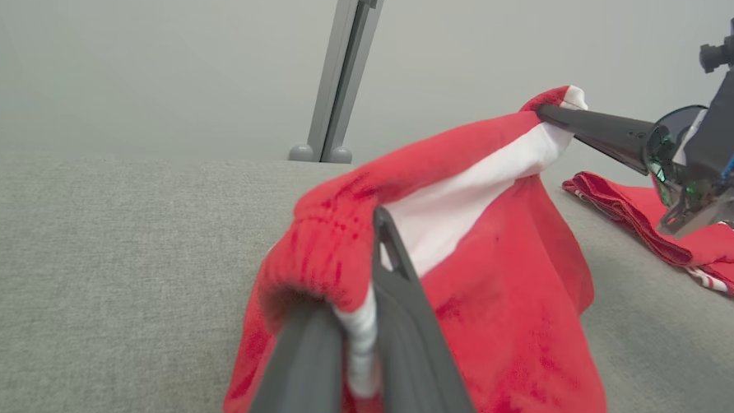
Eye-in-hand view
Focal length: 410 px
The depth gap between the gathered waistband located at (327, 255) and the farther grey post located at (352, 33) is 535 mm.
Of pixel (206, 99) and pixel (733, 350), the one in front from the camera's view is pixel (733, 350).
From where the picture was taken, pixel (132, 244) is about 226 mm away.
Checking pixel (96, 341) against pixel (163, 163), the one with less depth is pixel (96, 341).
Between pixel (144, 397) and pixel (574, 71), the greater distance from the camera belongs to pixel (574, 71).
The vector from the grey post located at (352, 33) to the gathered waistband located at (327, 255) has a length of 602 mm.
